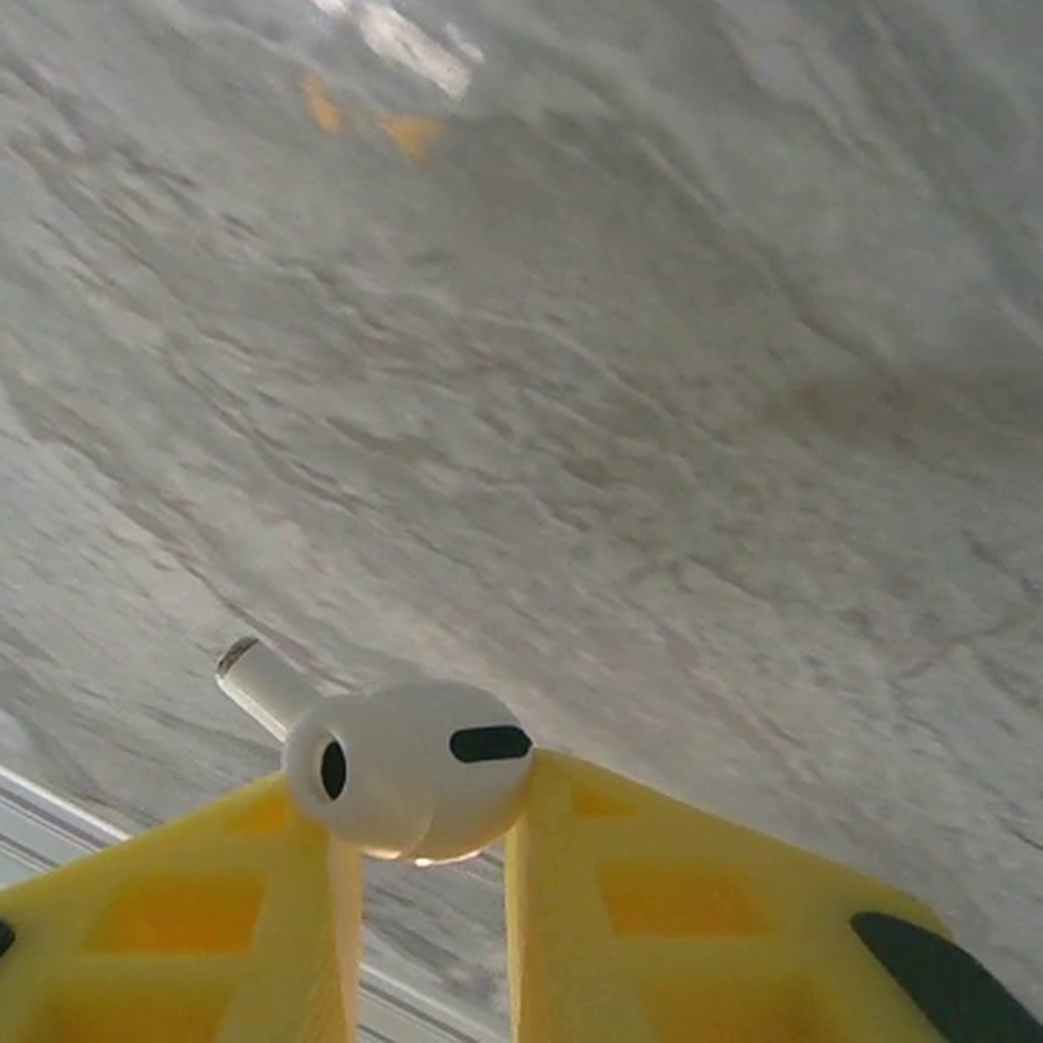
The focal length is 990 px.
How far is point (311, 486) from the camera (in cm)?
11.2
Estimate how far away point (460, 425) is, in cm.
9.8
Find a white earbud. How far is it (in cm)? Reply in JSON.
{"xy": [407, 771], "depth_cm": 7.8}
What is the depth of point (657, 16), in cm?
6.7
